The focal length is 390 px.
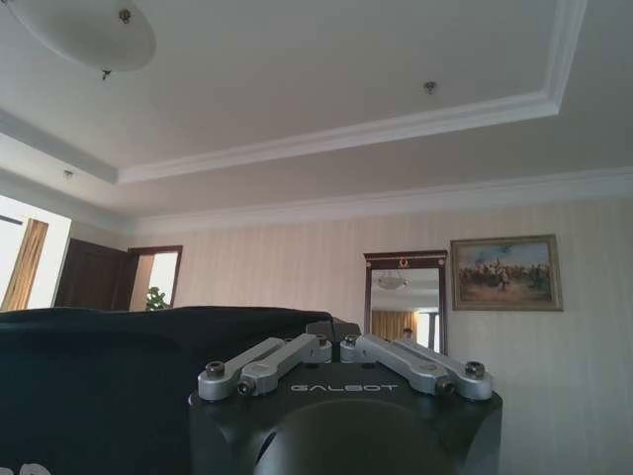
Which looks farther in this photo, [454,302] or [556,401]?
[454,302]

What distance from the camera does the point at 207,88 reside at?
100.89 inches

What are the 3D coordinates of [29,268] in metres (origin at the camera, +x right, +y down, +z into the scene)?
(-3.389, 0.346, 4.601)

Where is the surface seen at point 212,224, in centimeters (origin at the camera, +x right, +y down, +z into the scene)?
(-117.8, -18.6, 457.8)

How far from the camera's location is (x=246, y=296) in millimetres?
4105

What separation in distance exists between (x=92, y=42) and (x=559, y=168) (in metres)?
3.221

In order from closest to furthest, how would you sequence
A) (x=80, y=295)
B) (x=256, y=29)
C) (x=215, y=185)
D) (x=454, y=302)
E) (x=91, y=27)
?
(x=91, y=27), (x=256, y=29), (x=454, y=302), (x=215, y=185), (x=80, y=295)

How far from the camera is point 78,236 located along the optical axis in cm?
453.1

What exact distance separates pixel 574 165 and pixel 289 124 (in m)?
2.220

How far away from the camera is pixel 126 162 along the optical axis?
3.725 metres

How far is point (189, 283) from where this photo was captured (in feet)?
14.654

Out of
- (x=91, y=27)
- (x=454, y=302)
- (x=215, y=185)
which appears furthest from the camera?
(x=215, y=185)

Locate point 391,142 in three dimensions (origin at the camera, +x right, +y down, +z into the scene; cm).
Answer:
(58.2, -71.2, 284.6)

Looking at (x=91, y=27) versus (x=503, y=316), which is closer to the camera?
(x=91, y=27)

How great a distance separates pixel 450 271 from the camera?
3.316 metres

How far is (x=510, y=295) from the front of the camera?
307.4 cm

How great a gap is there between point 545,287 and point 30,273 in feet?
17.756

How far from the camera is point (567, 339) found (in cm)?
283.9

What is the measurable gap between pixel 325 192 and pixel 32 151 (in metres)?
2.644

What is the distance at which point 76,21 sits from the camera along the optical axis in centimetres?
150.4

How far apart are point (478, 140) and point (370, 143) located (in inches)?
29.79

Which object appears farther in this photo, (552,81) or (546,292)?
(546,292)

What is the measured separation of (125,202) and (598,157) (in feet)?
15.033
